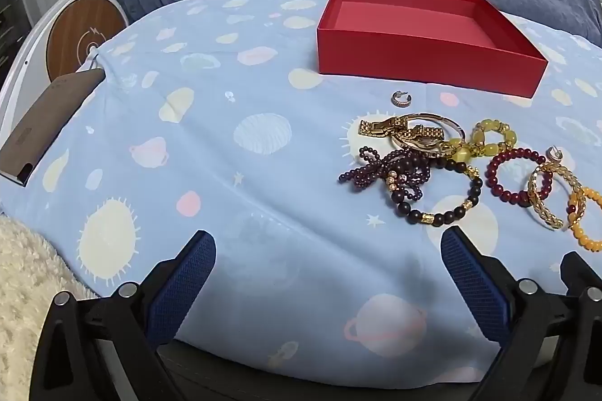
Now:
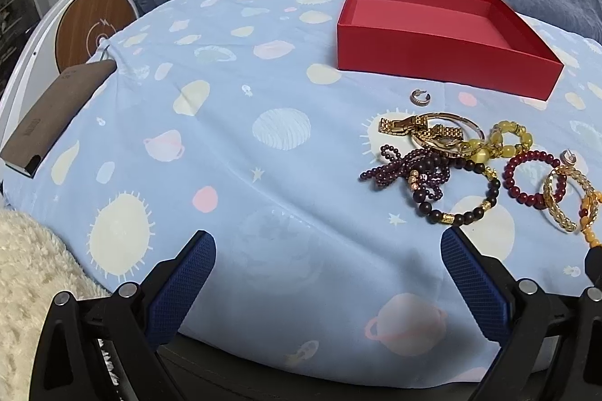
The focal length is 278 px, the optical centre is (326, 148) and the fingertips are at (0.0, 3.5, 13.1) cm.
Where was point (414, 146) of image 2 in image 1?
[394, 147]
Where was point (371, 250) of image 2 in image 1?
[349, 252]
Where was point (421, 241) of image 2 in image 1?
[400, 242]
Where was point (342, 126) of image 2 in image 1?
[321, 130]
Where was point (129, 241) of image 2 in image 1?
[117, 246]
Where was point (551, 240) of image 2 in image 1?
[537, 237]
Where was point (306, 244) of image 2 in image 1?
[285, 246]
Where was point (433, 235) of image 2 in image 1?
[412, 236]
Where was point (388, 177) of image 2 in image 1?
[366, 178]
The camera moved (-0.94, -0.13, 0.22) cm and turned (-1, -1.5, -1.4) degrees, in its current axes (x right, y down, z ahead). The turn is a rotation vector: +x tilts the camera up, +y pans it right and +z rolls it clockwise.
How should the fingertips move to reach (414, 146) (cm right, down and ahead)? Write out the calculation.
In image 1: (394, 147)
Lens distortion: too large to triangulate
Depth by eye ≈ 19.9 cm
Right of the camera ≈ 6.6 cm
Down from the camera ≈ -0.2 cm
From the fingertips = (right, down, depth) - fingertips = (6.6, -0.2, 19.9) - (0.0, 3.5, 13.1) = (6.6, -3.7, 6.8) cm
If I closed now, would that point be between the fingertips? no
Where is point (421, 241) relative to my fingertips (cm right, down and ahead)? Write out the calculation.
In image 1: (400, 242)
Lens distortion: too large to triangulate
Depth by eye ≈ 14.8 cm
Right of the camera ≈ 5.5 cm
Down from the camera ≈ 5.4 cm
From the fingertips = (right, down, depth) - fingertips = (5.5, 5.4, 14.8) - (0.0, 3.5, 13.1) = (5.5, 1.9, 1.7) cm
If I closed now, would that point be between the fingertips? no
